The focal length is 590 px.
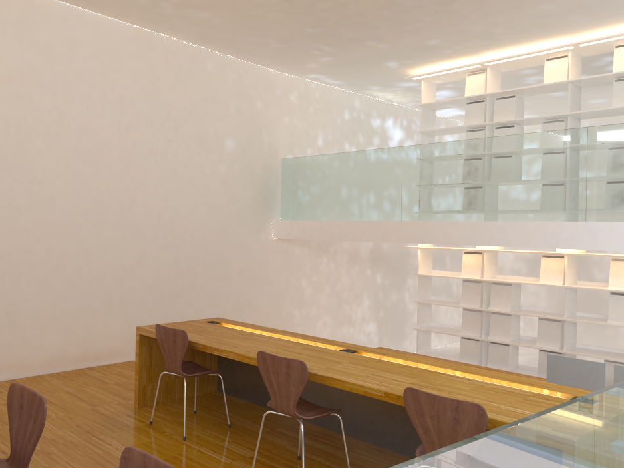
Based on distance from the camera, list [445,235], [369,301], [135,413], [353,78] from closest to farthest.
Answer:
1. [135,413]
2. [445,235]
3. [353,78]
4. [369,301]

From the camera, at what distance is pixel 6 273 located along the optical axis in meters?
5.08

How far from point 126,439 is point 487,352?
171 inches

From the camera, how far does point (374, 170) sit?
20.7ft

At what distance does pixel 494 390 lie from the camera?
284cm

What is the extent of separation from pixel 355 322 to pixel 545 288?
12.9ft

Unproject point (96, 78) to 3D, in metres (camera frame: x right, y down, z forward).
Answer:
(-2.06, -1.49, 5.61)

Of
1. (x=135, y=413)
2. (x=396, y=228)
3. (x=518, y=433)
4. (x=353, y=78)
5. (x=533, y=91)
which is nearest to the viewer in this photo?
(x=518, y=433)

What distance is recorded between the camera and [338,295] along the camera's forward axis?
816 centimetres

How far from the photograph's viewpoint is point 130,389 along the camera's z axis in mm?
4883

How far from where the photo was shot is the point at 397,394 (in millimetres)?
2735

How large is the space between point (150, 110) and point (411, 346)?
560 cm

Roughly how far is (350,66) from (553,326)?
3688mm

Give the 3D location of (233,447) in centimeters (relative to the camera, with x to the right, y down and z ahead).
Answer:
(-49, 132, 365)

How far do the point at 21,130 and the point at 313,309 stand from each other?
4.17m

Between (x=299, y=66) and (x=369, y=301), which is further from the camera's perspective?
(x=369, y=301)

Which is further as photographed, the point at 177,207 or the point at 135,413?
the point at 177,207

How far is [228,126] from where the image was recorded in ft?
22.1

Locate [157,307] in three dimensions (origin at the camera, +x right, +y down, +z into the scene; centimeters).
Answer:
(-161, 77, 614)

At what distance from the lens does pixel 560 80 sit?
6077 millimetres

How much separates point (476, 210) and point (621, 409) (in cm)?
327

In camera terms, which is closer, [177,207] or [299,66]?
[177,207]

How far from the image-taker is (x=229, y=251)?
679cm
